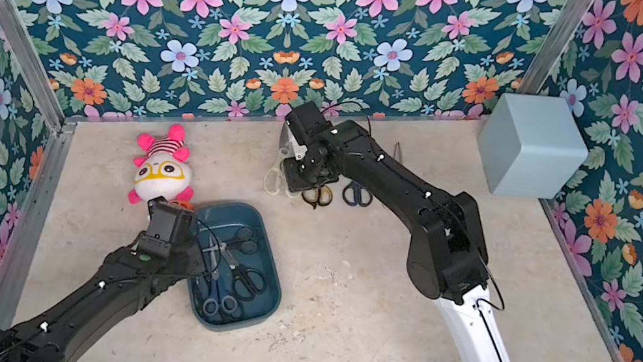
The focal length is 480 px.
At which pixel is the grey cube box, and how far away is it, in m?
(530, 145), 0.967 m
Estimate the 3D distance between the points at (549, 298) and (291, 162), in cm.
56.5
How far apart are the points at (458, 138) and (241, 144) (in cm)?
54.6
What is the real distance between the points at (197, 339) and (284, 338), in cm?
16.1
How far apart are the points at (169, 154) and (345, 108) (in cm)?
47.7
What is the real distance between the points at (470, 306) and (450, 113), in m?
0.738
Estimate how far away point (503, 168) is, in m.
0.999
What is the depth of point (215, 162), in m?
1.145
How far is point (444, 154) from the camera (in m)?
1.166
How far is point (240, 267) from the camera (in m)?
0.953
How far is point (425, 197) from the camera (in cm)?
64.2
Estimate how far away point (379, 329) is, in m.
0.895
